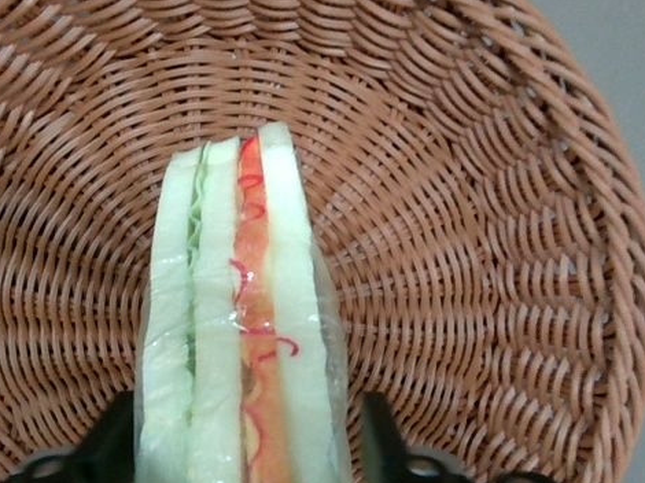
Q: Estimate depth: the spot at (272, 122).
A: Approximately 19.1 cm
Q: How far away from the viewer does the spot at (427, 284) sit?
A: Approximately 21.8 cm
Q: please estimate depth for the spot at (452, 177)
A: Approximately 21.4 cm
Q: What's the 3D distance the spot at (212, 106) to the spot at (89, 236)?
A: Approximately 7.2 cm
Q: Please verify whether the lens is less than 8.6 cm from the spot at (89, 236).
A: No
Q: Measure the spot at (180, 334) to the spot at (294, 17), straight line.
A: Approximately 12.3 cm
